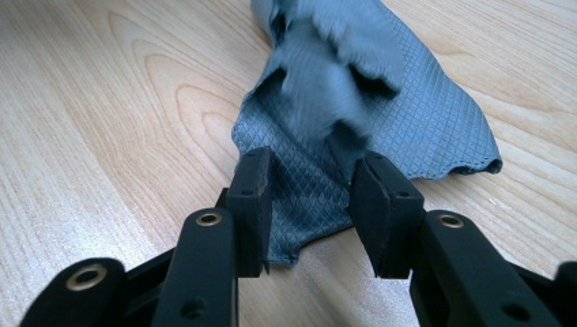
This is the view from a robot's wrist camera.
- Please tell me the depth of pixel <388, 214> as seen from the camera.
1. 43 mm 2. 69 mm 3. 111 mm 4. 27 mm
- 2
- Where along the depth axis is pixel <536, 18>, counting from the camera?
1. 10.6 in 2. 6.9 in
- 2
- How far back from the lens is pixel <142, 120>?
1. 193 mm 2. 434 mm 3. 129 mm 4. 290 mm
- 3
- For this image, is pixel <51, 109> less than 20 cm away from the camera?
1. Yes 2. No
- 1
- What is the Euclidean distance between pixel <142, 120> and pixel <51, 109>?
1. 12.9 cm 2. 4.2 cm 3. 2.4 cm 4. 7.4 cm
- 2
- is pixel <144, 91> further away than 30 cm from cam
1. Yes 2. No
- 2
